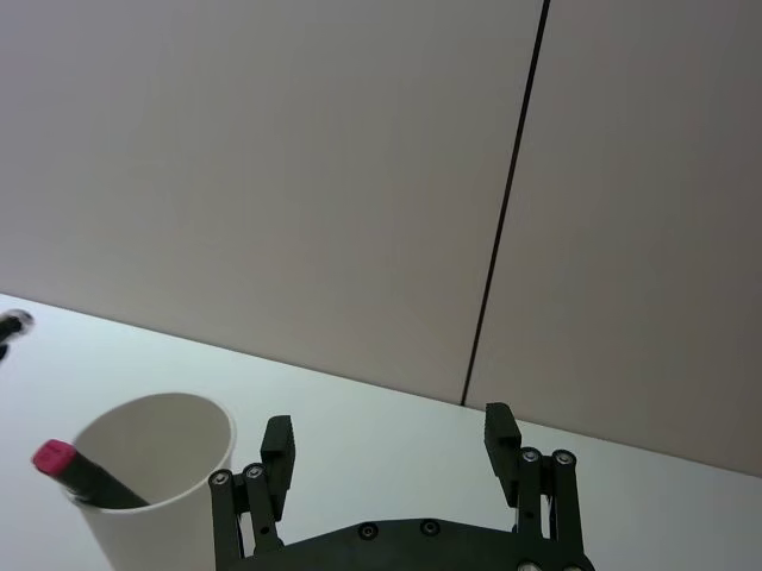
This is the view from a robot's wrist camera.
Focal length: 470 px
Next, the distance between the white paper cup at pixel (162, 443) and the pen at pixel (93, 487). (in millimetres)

83 millimetres.

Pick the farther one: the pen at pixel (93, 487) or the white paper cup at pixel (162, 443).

The white paper cup.

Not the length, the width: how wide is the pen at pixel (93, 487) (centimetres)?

1.8 centimetres.

